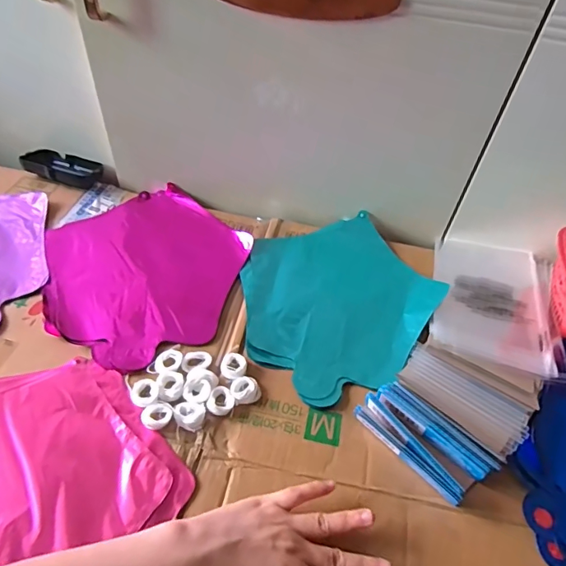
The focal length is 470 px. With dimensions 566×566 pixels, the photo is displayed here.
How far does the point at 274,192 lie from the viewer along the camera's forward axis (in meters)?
0.68

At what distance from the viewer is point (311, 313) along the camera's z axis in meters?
0.54

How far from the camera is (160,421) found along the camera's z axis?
43.8cm

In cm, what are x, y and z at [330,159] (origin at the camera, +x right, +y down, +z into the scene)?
(6.9, -18.0, 68.2)

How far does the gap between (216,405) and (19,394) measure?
191 millimetres

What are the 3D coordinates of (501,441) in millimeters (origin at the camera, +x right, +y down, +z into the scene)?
(209, 152, 449)

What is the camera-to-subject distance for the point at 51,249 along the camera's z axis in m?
0.58

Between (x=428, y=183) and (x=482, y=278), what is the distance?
0.18 meters

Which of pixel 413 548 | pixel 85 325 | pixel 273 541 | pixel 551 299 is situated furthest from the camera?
pixel 551 299

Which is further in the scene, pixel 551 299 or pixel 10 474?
pixel 551 299

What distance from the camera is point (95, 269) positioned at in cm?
56.0

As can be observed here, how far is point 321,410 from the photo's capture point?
466 mm

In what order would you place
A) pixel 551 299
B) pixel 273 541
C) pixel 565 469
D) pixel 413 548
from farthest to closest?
pixel 551 299 → pixel 565 469 → pixel 413 548 → pixel 273 541

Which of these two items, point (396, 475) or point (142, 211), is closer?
point (396, 475)

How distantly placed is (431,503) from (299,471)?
0.396 feet

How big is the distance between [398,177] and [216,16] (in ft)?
1.08

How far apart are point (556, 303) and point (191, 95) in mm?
508

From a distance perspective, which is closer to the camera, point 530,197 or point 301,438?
point 301,438

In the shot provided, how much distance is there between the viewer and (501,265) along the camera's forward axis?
23.86 inches

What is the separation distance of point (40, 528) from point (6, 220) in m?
0.40

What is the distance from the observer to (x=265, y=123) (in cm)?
64.0

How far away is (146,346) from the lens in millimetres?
493

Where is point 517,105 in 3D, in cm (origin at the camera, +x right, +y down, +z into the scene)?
(33.2, -25.2, 66.4)
